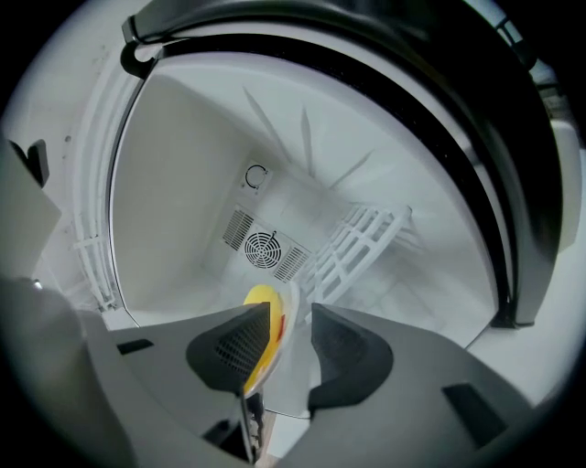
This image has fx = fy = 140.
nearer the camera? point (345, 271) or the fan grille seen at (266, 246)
Checking point (345, 271) against the fan grille seen at (266, 246), the one with less depth is point (345, 271).
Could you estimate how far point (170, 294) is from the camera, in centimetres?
The estimated depth of point (170, 294) from the camera is 23.8 centimetres.
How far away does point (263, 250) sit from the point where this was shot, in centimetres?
The estimated depth of point (263, 250) from the camera is 28.9 centimetres.
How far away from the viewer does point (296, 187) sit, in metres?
Point (296, 187) sits 0.251 metres from the camera.
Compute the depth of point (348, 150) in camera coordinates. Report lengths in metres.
The distance between the lens and point (348, 150) is 0.069 metres.
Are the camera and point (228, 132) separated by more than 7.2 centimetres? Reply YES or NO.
YES
